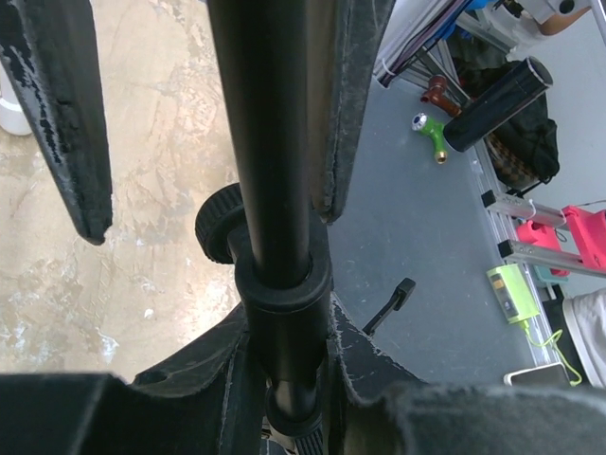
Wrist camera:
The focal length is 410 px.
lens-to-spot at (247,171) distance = 5.9 cm.
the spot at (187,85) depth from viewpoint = 56.9 cm.
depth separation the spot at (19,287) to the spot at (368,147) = 34.0 cm.
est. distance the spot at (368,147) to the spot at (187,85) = 31.1 cm.
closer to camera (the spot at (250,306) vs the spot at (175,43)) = The spot at (250,306).
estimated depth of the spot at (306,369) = 7.9 cm.
